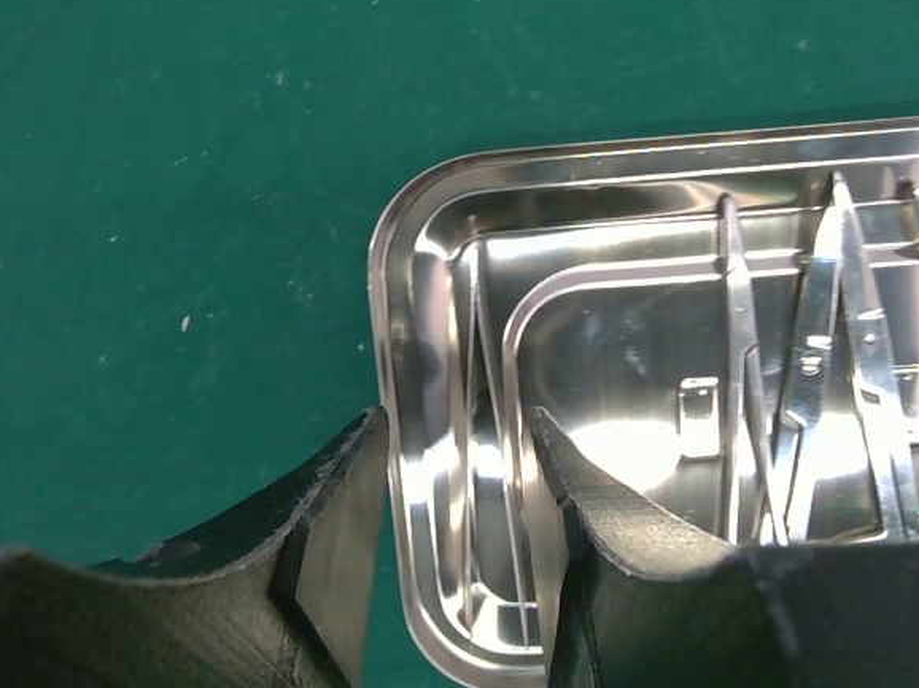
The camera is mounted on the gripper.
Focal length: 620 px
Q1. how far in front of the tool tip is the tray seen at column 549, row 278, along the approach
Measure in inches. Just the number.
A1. 1.9

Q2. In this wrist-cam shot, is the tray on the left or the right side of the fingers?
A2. right

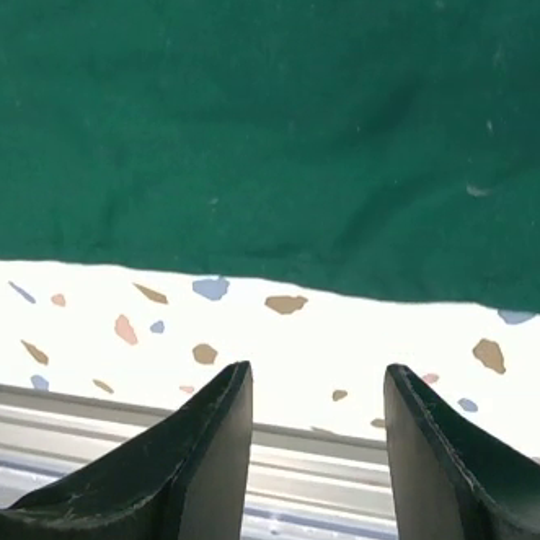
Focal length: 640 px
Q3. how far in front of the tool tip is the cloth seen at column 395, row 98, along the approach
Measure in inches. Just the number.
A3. 3.2

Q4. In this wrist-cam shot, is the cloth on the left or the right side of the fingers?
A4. right

